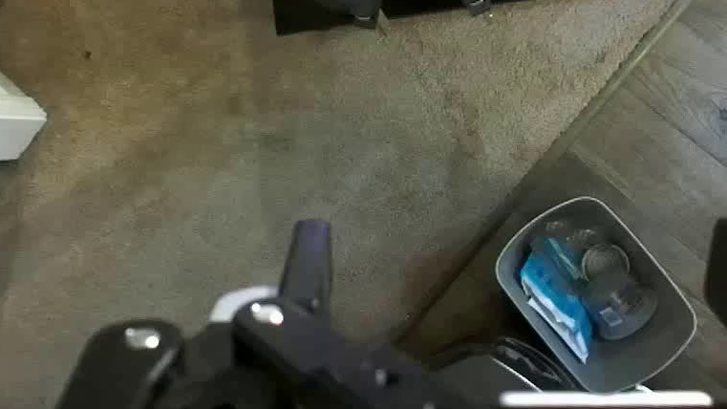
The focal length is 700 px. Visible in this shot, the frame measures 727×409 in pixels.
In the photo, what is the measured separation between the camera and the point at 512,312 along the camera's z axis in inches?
50.82

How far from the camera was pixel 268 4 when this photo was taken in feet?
4.580

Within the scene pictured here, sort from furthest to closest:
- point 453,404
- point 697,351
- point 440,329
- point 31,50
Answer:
point 31,50
point 440,329
point 697,351
point 453,404

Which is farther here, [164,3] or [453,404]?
[164,3]

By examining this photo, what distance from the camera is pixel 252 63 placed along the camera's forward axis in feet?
4.654

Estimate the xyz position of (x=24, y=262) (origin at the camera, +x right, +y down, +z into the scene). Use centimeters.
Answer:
(-76.6, 13.0, 162.9)

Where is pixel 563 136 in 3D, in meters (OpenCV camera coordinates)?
(0.356, -0.122, 1.229)

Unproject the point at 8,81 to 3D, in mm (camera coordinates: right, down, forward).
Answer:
(-791, -275, 1594)

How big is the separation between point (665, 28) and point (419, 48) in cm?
43.1

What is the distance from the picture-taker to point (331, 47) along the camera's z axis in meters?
1.361

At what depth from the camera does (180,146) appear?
1.485 m

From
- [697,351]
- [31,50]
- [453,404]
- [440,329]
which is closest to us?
[453,404]

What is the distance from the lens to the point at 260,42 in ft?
4.621

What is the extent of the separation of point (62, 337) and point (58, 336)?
0.033 ft

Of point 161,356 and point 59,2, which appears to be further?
point 59,2

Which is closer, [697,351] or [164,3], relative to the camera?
[697,351]

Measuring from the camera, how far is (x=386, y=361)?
97 millimetres

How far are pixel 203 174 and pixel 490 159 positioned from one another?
597 millimetres

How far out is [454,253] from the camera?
1326 millimetres

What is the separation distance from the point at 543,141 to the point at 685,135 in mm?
238

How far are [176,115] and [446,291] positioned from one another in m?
0.670

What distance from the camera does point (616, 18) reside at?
3.902 feet

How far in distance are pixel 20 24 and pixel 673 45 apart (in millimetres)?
1354
